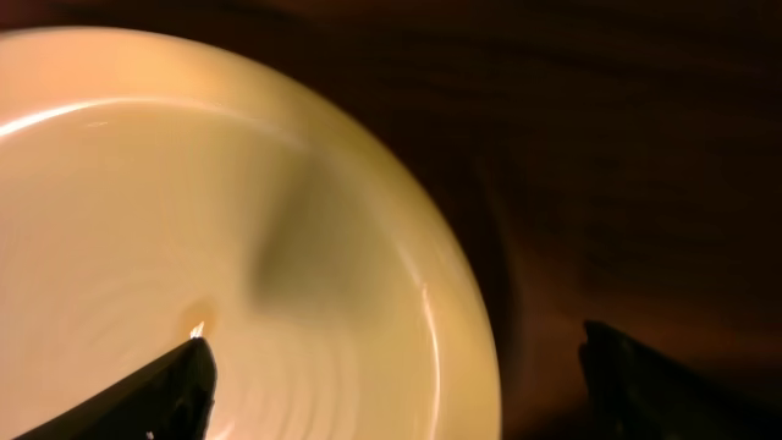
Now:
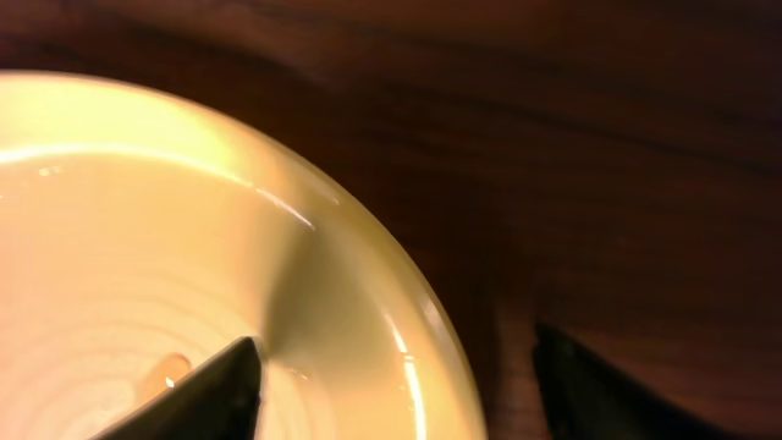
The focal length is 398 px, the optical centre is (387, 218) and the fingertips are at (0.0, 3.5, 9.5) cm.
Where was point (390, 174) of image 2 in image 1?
[397, 114]
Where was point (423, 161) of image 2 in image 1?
[428, 102]
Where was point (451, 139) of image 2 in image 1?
[454, 80]
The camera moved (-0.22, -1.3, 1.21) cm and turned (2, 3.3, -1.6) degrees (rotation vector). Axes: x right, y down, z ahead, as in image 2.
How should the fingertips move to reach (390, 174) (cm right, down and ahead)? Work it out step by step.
Match in image 1: (397, 114)
Lens distortion: small
With the camera's turn undone = (397, 114) rotated by (-2, -3.3, 1.6) degrees = (377, 129)
Disparity in y = 129 - 174 = -45 px
Pixels from centre = 129 - 218 = -89 px
Depth = (focal length × move down - pixels from centre × move ahead) / disparity = (398 × (-1.3) - (-89) × 1.21) / (-45) = (-517.4 - (-107.69)) / (-45) = -409.71 / (-45) = 9.1 cm
Right of the camera = (x - centre x) × depth / focal length = (390 - 387) × 9.1 / 398 = 0.1 cm
Down from the camera = (y - centre y) × depth / focal length = (174 - 218) × 9.1 / 398 = -1.0 cm
Offset = (right, down, depth) - fingertips = (0.1, -1.0, 9.1) - (0.0, 3.5, 9.5) = (0.1, -4.5, -0.4) cm
Is that point where the fingertips would close? no
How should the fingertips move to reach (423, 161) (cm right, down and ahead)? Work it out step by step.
Match in image 1: (428, 102)
Lens distortion: small
With the camera's turn undone = (428, 102) rotated by (-2, -3.3, 1.6) degrees = (408, 118)
Disparity in y = 118 - 161 = -43 px
Pixels from centre = 118 - 218 = -100 px
Depth = (focal length × move down - pixels from centre × move ahead) / disparity = (398 × (-1.3) - (-100) × 1.21) / (-43) = (-517.4 - (-121)) / (-43) = -396.4 / (-43) = 9.2 cm
Right of the camera = (x - centre x) × depth / focal length = (423 - 387) × 9.2 / 398 = 0.8 cm
Down from the camera = (y - centre y) × depth / focal length = (161 - 218) × 9.2 / 398 = -1.3 cm
Offset = (right, down, depth) - fingertips = (0.8, -1.3, 9.2) - (0.0, 3.5, 9.5) = (0.8, -4.8, -0.3) cm
Is that point where the fingertips would close? no
